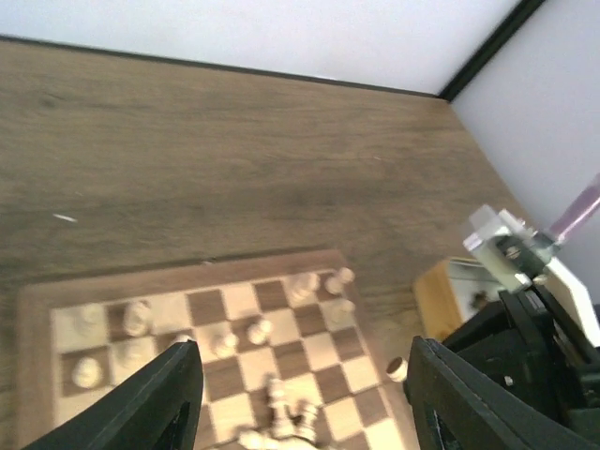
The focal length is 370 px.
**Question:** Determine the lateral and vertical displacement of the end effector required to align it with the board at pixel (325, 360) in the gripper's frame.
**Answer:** 1.9 centimetres right, 17.7 centimetres down.

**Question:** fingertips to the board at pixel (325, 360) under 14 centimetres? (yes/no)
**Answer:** No.

